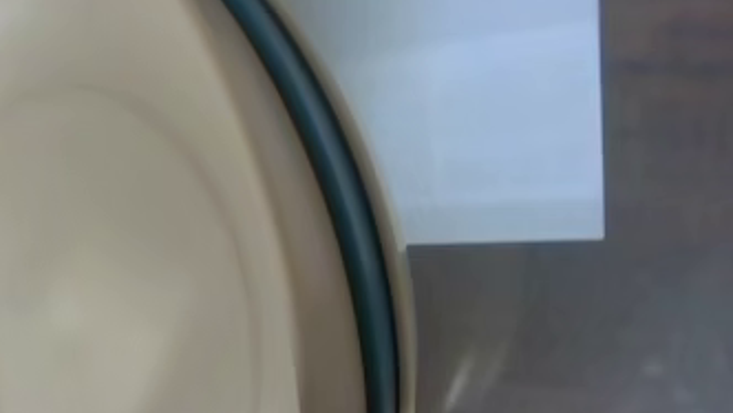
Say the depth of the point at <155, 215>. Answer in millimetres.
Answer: ~166 millimetres
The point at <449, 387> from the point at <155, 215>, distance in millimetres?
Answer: ~80 millimetres
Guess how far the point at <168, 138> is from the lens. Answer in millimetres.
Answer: ~159 millimetres
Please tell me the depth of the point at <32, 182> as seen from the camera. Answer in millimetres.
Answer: ~178 millimetres
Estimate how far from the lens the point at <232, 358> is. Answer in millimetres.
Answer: ~161 millimetres
